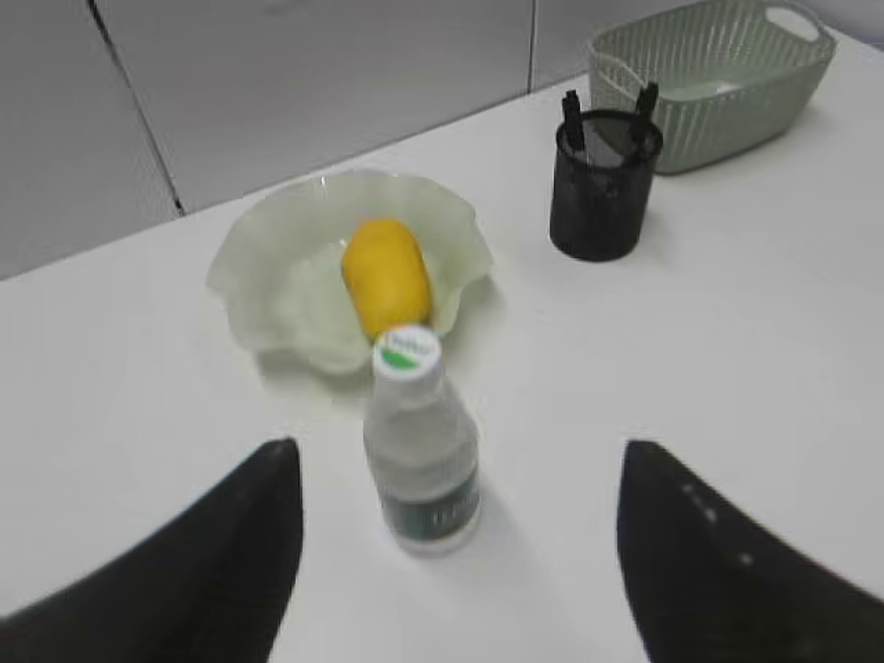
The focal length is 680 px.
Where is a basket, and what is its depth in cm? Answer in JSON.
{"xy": [743, 97], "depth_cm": 59.2}
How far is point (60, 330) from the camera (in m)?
0.549
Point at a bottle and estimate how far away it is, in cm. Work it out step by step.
Pixel: (421, 435)
Edge pixels: (365, 441), (477, 438)
Size in pixels = sqrt((477 - 365)^2 + (441 - 438)^2) = 112 px
Real size: about 5.6 cm
Distance from the camera = focal length * real size / size in pixels = 680 * 5.6 / 112 = 34.0 cm
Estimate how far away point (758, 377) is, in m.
0.482
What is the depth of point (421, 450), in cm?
32.5
